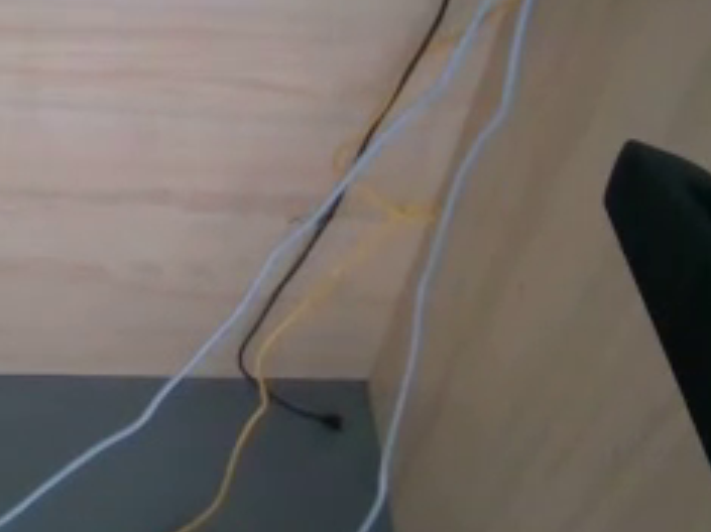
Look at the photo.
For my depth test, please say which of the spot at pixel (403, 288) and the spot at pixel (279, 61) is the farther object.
spot at pixel (403, 288)
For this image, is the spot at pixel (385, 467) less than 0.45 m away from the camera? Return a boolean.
False
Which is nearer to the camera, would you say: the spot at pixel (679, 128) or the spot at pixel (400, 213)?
spot at pixel (679, 128)
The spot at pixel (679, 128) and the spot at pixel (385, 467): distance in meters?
0.602
